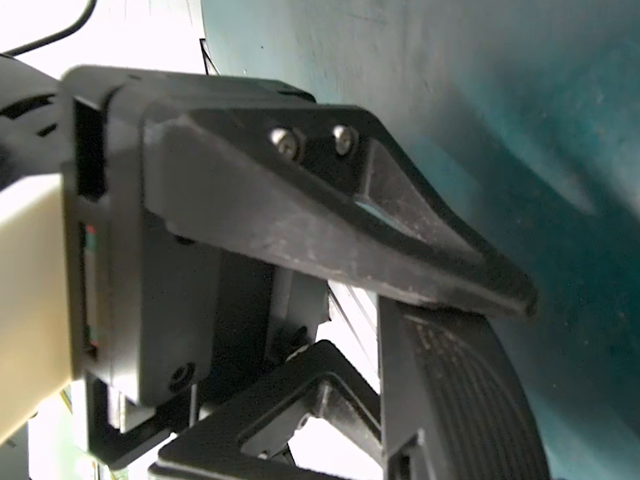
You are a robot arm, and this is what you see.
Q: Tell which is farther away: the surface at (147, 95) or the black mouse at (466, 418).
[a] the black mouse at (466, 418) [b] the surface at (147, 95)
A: [b]
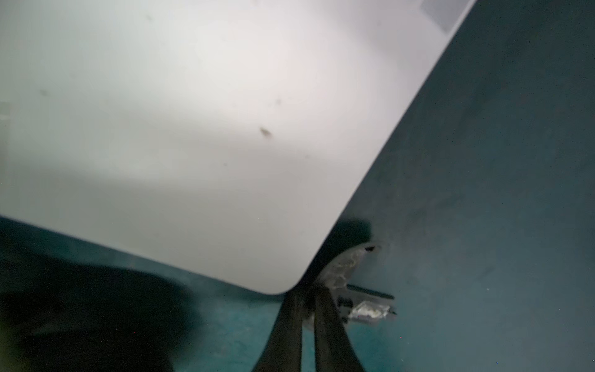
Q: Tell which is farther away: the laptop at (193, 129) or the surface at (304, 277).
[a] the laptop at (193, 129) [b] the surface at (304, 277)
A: [b]
